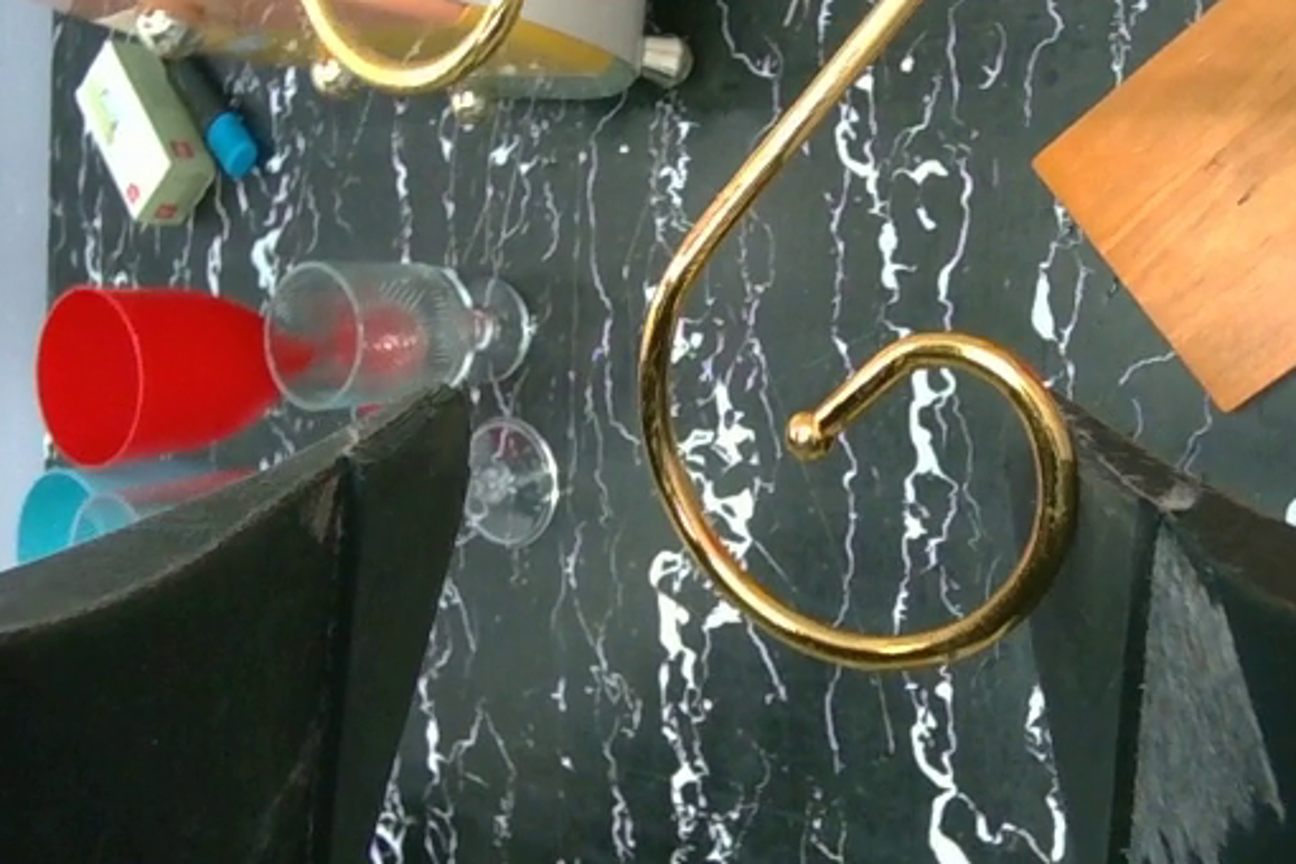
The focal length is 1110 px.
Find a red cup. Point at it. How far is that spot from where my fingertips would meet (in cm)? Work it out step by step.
Where the fingertips would meet: at (728, 411), depth ≈ 14.9 cm
Red cup: at (153, 364), depth ≈ 48.1 cm
Forward = object depth - fingertip depth = 48.1 - 14.9 = 33.2 cm
Right of the fingertips ≈ -27.1 cm
Down from the fingertips ≈ 1.9 cm
Total distance = sqrt(forward^2 + right^2 + down^2) = sqrt(33.2^2 + (-27.1)^2 + 1.9^2) = 42.9 cm
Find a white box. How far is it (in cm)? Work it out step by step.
Location: (161, 166)
Edges: (102, 48), (184, 217)
Size in the image = sqrt((184 - 102)^2 + (217 - 48)^2) = 188 px
Real size ≈ 12.5 cm
Depth = focal length * real size / size in the image = 1110 * 12.5 / 188 = 73.8 cm
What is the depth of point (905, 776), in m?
0.475
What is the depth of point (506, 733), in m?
0.588
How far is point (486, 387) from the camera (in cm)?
60.1
